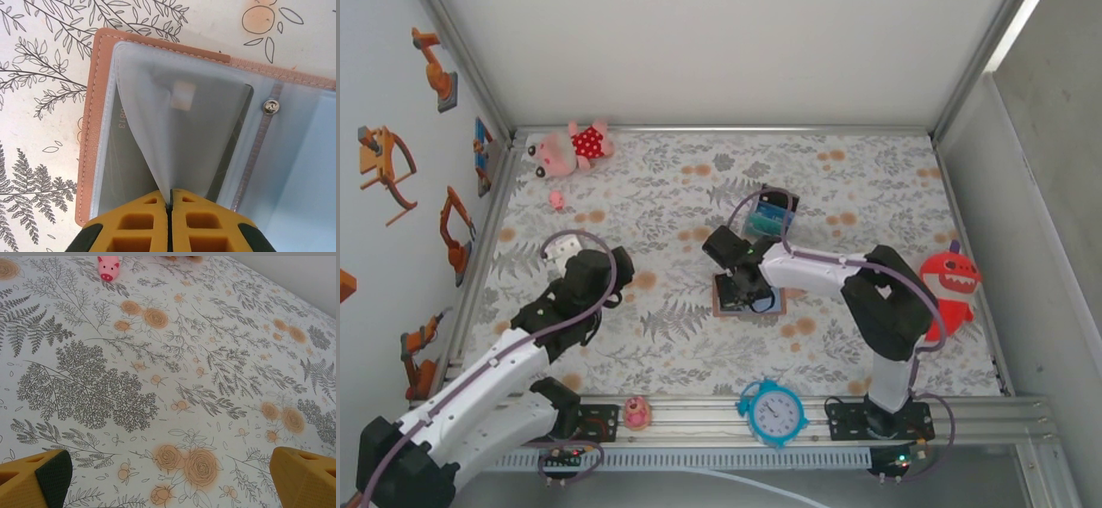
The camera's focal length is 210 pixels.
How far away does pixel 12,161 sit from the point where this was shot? 11.3 centimeters or so.
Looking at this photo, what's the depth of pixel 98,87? Maybe 9.6 centimeters.
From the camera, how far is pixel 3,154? Approximately 11.3 centimeters.
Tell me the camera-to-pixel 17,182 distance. It's 11.6 centimeters away.
